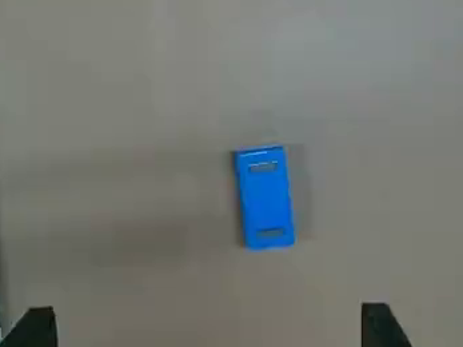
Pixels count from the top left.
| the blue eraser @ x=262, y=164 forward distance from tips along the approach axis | 39 cm |
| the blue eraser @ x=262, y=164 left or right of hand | right |
